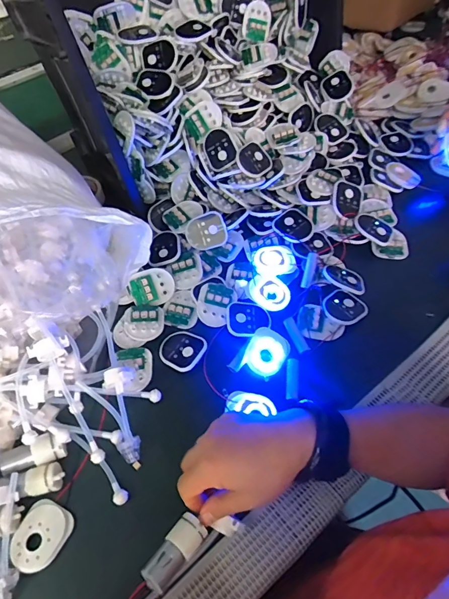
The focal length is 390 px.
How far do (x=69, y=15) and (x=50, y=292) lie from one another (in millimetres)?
382

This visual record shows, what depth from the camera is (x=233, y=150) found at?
56.4cm

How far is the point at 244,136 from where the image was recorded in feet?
1.946

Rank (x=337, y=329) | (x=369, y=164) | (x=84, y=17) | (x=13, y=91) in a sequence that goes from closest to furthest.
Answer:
(x=337, y=329)
(x=84, y=17)
(x=369, y=164)
(x=13, y=91)

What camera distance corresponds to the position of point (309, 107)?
65.4 cm

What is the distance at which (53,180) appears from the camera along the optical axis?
1.576 ft

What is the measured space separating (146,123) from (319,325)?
14.11 inches

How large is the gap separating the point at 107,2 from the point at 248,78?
9.04 inches

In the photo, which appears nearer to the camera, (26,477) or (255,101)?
(26,477)

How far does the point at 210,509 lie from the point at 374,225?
0.435 metres

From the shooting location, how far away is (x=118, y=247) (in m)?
0.548

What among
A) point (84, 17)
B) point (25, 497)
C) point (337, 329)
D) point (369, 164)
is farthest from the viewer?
point (369, 164)

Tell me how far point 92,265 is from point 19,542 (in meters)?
0.317

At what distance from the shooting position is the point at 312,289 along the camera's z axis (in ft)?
1.701

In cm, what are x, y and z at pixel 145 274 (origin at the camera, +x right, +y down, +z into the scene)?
(-10.6, -3.3, 51.7)

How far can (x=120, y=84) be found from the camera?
0.543 meters

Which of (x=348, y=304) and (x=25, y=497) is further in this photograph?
(x=348, y=304)

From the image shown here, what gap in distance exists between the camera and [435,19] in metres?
0.845

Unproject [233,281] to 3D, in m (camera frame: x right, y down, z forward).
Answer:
(0.012, -0.025, 0.538)

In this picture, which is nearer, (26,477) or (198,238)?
(26,477)

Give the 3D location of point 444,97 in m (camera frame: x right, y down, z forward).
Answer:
(0.393, -0.361, 0.695)

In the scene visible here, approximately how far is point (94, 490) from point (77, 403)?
0.090 m

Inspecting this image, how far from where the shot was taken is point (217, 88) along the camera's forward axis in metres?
0.609
